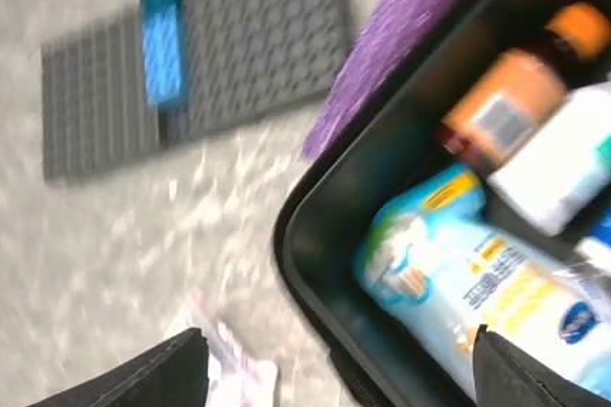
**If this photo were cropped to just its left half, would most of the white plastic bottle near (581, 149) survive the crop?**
no

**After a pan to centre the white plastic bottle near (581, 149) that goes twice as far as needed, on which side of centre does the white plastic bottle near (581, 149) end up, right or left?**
left

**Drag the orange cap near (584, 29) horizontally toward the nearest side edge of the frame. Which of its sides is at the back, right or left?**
left

